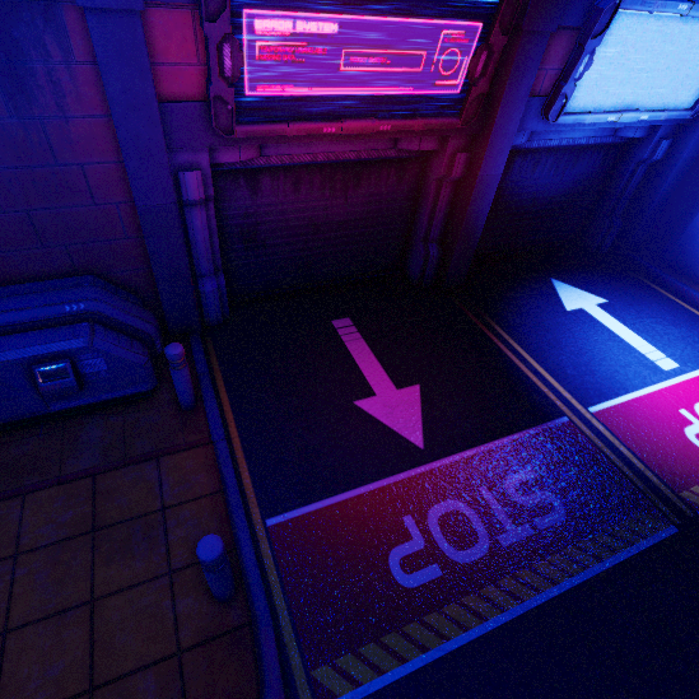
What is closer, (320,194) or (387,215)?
(320,194)

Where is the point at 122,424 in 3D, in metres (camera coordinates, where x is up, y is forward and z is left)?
(-0.98, 5.17, 2.96)

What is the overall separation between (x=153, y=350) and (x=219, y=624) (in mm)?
3415

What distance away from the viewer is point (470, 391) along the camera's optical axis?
257 inches

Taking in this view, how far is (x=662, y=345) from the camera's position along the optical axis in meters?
7.91

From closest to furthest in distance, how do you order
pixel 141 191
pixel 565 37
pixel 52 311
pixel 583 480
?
pixel 52 311 → pixel 141 191 → pixel 583 480 → pixel 565 37

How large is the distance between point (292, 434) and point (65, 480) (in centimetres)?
271

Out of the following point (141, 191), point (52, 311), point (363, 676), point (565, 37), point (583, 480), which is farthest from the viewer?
point (565, 37)

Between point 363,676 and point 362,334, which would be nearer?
point 363,676

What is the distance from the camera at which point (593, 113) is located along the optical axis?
22.8ft

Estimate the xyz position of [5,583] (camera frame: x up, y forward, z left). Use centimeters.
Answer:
(-225, 375, 330)

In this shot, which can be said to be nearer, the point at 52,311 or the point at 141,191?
the point at 52,311

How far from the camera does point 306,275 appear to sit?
7.92 m

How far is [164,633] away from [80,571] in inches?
42.9

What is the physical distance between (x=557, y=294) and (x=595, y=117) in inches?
130

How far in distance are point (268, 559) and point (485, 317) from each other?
583 centimetres

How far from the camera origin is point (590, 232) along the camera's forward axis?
34.0 feet

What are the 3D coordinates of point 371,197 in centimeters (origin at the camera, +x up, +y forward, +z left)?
(273, 738, -37)

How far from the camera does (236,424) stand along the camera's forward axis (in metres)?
5.59

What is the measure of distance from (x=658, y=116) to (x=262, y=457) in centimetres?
898

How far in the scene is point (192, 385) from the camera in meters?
5.31

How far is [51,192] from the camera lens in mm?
4793

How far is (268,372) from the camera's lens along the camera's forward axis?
6374 millimetres
